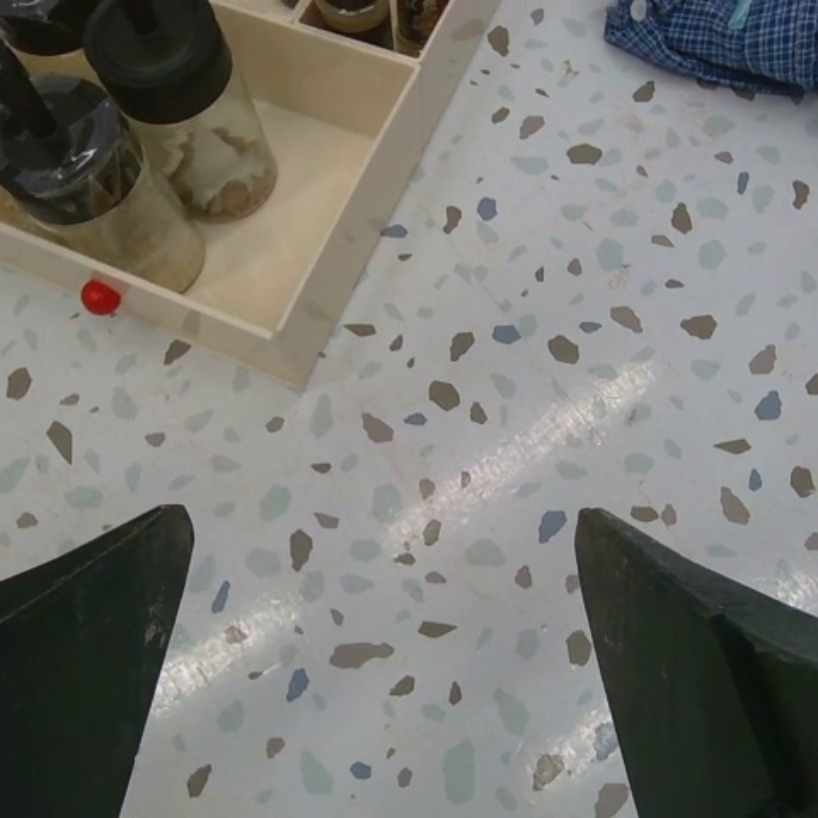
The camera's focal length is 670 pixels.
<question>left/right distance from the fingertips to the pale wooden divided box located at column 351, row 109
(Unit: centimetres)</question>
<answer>left: 2.9 cm</answer>
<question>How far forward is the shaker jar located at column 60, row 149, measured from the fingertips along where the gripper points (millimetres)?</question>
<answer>about 191 mm</answer>
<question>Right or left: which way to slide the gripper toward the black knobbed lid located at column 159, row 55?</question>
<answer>left</answer>
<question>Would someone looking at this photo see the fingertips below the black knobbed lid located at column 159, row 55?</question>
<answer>yes</answer>
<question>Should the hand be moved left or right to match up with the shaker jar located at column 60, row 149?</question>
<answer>left</answer>
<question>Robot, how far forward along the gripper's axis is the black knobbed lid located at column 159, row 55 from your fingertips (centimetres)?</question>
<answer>about 23.6 cm</answer>
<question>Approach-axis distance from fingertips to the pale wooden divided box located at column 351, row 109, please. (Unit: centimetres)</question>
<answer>about 31.3 cm</answer>
